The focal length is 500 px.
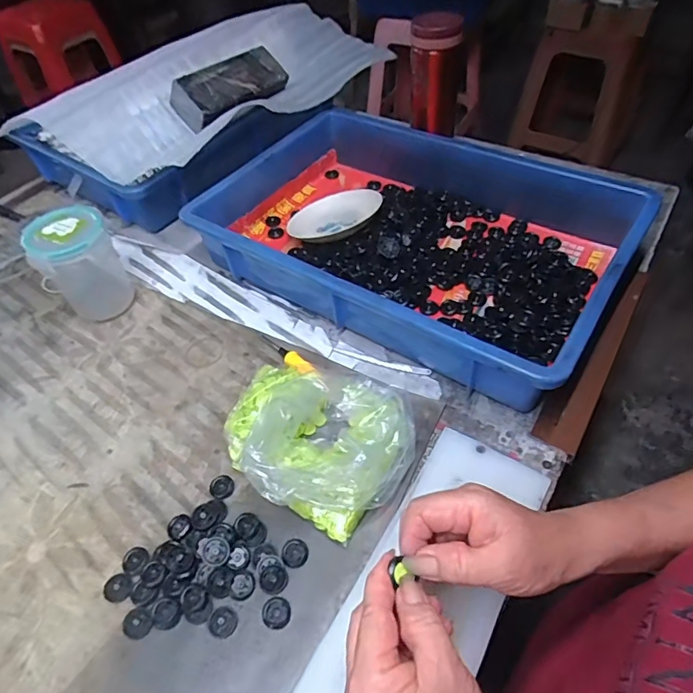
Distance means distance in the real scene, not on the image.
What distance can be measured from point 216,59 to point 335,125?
19.4 centimetres

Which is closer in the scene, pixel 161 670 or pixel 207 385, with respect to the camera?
pixel 161 670

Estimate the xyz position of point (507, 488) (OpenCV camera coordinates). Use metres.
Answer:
(0.127, 0.112, 0.393)

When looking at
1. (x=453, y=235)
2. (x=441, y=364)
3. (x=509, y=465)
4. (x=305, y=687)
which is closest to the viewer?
(x=305, y=687)

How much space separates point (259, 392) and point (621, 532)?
0.971ft

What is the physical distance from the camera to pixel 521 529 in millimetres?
286

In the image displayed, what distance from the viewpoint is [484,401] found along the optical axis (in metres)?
0.451

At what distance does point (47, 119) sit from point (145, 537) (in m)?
0.508

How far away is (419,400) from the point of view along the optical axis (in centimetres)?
45.3

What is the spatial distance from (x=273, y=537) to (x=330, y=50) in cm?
72.4

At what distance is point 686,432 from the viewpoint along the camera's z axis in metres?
1.047

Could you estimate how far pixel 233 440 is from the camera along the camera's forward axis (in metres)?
0.422

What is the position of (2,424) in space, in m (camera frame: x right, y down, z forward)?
(-0.325, 0.074, 0.469)

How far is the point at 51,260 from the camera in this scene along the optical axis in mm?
464

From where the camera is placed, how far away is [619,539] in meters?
0.300

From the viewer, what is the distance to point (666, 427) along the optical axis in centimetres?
106.2

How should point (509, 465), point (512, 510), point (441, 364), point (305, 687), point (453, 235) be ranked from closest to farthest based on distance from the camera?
point (512, 510) < point (305, 687) < point (509, 465) < point (441, 364) < point (453, 235)

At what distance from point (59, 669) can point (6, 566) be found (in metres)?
0.094

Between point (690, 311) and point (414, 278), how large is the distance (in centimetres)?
118.1

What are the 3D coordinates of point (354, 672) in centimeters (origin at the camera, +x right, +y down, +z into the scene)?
(0.4, 16.1, 24.6)

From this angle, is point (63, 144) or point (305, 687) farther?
point (63, 144)

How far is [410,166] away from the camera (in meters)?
0.645

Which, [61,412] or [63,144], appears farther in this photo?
[63,144]
